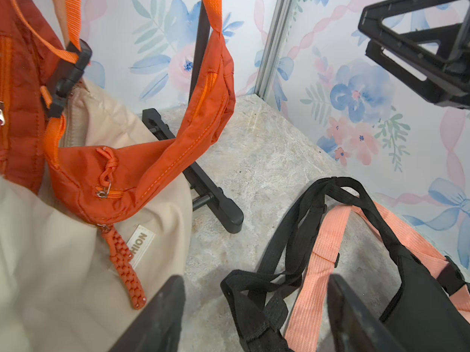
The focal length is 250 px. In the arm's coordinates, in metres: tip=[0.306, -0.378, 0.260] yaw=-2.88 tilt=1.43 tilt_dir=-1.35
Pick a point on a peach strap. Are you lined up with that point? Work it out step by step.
Peach strap: at (305, 320)
Where the gripper would land if lowered vertically: below the image
Offset right in the image: about 0.128 m
Offset up in the image: about 0.092 m
Image right, in the arm's axes = (cos(yaw), sin(yaw)) = (cos(-2.88), sin(-2.88)) = (-0.966, -0.259)
Image up, in the arm's axes = (-sin(yaw), cos(yaw)) = (0.259, -0.966)
Move = offset right * image right + offset up * image up = 0.128 * (-0.966, -0.259) + 0.092 * (0.259, -0.966) = (-0.100, -0.122) m
Goal = tip + move = (0.306, -0.378) + (-0.100, -0.122) = (0.206, -0.500) m
Length of the move = sqrt((-0.100)^2 + (-0.122)^2) = 0.158 m
Lined up (within 0.02 m)? 0.158 >= 0.02, so no
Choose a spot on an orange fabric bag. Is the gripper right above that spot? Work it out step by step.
Orange fabric bag: at (105, 181)
Where the gripper would land if lowered vertically: below the image
Offset right in the image: about -0.138 m
Offset up in the image: about 0.158 m
Image right, in the arm's axes = (cos(yaw), sin(yaw)) = (cos(-2.88), sin(-2.88)) = (-0.966, -0.259)
Image up, in the arm's axes = (-sin(yaw), cos(yaw)) = (0.259, -0.966)
Move = offset right * image right + offset up * image up = -0.138 * (-0.966, -0.259) + 0.158 * (0.259, -0.966) = (0.174, -0.117) m
Goal = tip + move = (0.306, -0.378) + (0.174, -0.117) = (0.480, -0.495) m
Length of the move = sqrt(0.174^2 + (-0.117)^2) = 0.210 m
Lined up (within 0.02 m)? 0.210 >= 0.02, so no
